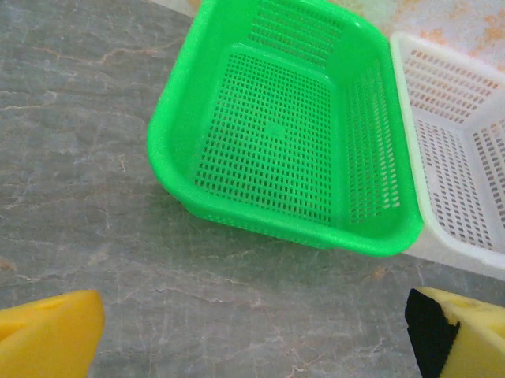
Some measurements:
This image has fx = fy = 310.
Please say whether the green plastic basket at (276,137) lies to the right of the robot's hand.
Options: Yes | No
Yes
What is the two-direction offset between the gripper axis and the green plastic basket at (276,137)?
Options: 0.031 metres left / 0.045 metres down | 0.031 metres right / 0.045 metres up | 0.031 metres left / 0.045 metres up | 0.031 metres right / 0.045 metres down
0.031 metres right / 0.045 metres down
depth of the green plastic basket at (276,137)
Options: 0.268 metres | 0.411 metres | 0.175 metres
0.411 metres
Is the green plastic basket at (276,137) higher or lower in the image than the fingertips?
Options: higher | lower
higher
